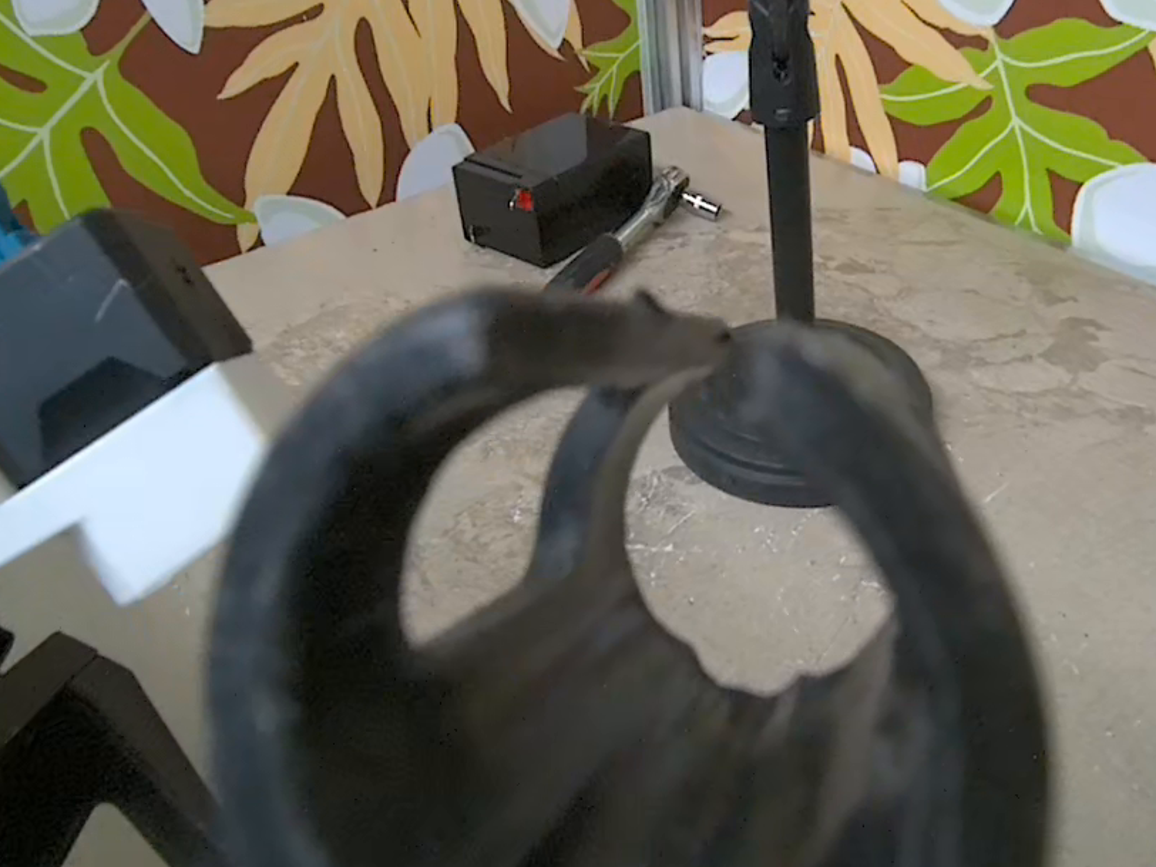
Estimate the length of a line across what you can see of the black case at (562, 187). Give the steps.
Physical span ≈ 12.2 cm
Edges: (463, 229), (651, 151)
Apparent span = √((651 - 463)² + (229 - 151)²) = 204 px
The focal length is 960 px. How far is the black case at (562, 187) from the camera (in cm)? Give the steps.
Depth = focal length × physical span / apparent span = 960 × 12.2 / 204 = 57.4 cm
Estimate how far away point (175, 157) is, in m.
0.594
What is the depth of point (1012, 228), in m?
0.563
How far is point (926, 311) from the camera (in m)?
0.487
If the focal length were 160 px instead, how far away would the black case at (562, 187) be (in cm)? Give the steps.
Depth = focal length × physical span / apparent span = 160 × 12.2 / 204 = 9.6 cm
